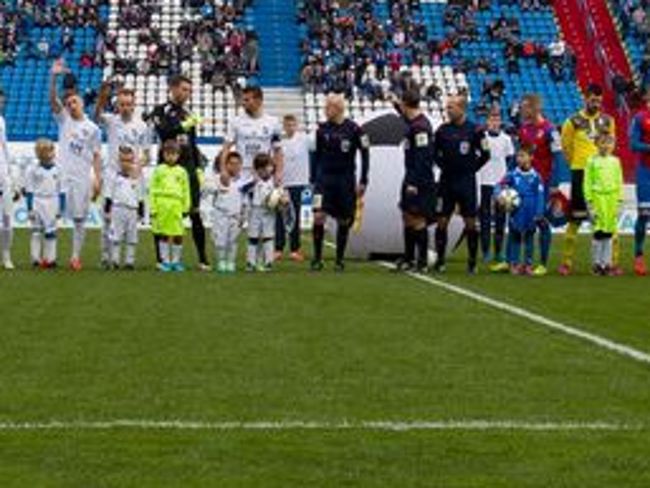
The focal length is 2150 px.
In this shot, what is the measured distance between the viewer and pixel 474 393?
11128 millimetres

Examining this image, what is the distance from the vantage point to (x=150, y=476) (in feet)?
27.7

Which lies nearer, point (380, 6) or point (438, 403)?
point (438, 403)

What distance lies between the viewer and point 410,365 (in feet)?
40.9

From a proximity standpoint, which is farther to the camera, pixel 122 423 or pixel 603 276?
pixel 603 276

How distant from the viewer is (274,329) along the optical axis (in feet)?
48.8

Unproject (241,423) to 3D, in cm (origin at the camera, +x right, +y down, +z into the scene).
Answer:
(-38, 82, 991)

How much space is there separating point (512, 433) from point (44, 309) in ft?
25.0

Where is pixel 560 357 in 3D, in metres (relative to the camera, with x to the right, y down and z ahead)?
(1.43, 0.69, 13.02)

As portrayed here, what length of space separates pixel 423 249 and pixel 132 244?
10.4ft

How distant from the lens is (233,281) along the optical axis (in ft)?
67.4

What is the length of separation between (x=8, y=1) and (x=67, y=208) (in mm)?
31025

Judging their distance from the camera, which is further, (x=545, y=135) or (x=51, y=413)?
(x=545, y=135)

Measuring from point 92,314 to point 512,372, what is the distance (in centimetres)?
491

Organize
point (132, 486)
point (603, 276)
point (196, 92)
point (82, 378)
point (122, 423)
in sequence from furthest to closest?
point (196, 92), point (603, 276), point (82, 378), point (122, 423), point (132, 486)

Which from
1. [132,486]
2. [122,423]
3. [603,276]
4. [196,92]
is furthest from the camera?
[196,92]

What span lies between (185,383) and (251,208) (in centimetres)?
1158

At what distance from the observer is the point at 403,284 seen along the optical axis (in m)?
20.2

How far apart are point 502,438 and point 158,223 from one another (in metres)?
13.6

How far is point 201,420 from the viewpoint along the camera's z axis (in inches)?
394

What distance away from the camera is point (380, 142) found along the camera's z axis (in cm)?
2547

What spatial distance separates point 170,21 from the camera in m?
54.4

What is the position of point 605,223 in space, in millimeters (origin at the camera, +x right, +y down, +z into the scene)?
(3004, -215, 22879)
